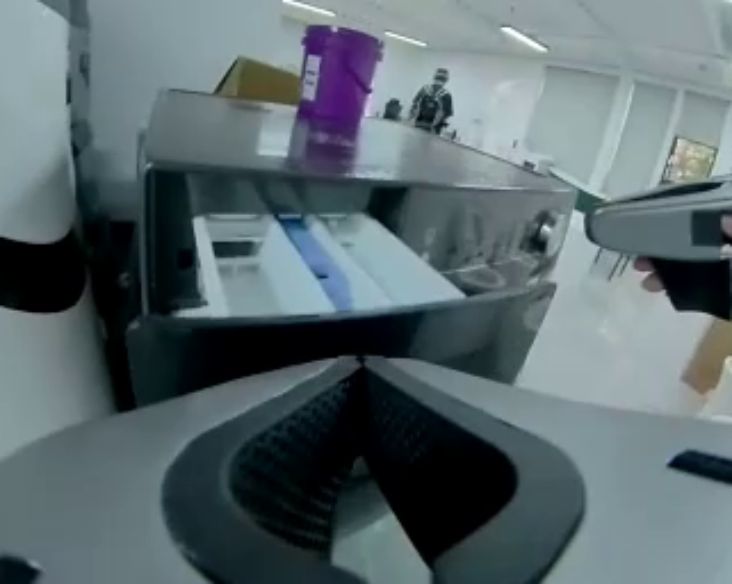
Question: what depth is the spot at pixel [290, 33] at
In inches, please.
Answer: Approximately 197.5 inches.

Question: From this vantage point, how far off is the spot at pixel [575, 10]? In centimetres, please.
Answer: About 276.0 centimetres from the camera.

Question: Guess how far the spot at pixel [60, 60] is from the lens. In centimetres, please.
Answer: It's roughly 27.5 centimetres from the lens.

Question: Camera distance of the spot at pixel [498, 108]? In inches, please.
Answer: I'd estimate 222.7 inches.

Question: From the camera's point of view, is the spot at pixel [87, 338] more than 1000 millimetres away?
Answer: No

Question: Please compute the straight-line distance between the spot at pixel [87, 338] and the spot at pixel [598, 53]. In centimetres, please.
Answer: Around 638.0 centimetres, point to point.

